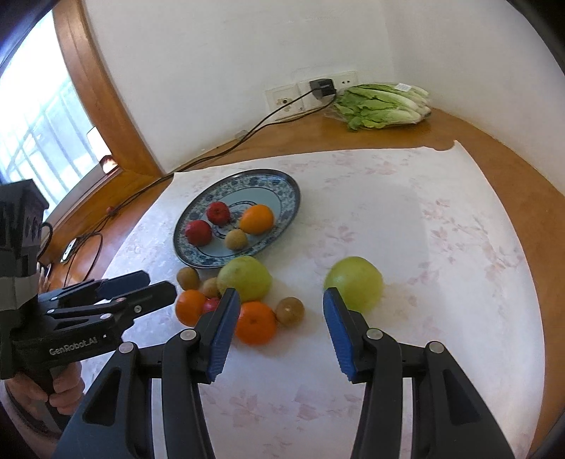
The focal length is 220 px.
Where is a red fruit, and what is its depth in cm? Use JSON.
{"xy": [197, 231], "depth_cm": 24.4}
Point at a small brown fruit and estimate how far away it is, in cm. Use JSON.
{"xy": [289, 311], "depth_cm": 16.0}
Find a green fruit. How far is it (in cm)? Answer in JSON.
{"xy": [357, 281], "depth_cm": 14.1}
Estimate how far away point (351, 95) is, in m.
0.380
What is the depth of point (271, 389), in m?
0.140
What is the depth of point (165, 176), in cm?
48.6
